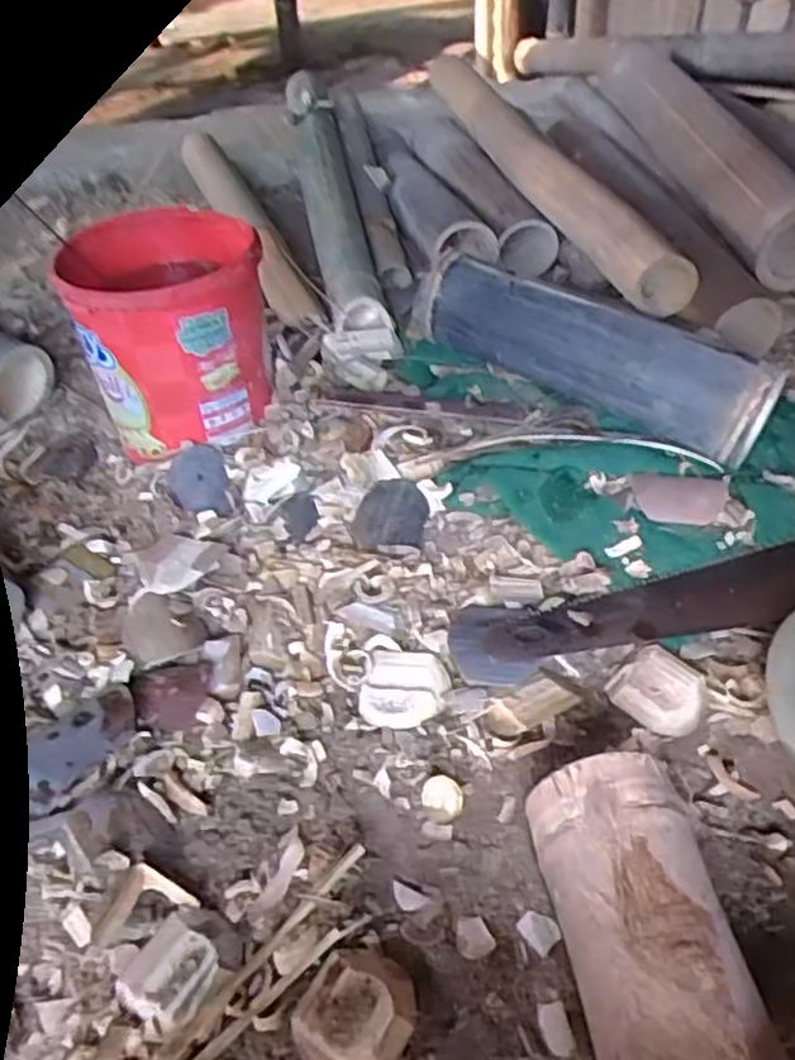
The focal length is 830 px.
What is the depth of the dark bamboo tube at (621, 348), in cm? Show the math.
Edges: (424, 283), (766, 422)
Physical size ≈ 28.2 cm
Size in pixels = sqrt((766 - 424)^2 + (422 - 283)^2) = 369 px
Distance = focal length * physical size / size in pixels = 830 * 28.2 / 369 = 63.4 cm
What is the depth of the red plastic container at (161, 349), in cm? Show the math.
Edges: (161, 207), (161, 461)
Physical size ≈ 19.0 cm
Size in pixels = 461 - 207 = 254 px
Distance = focal length * physical size / size in pixels = 830 * 19.0 / 254 = 62.1 cm
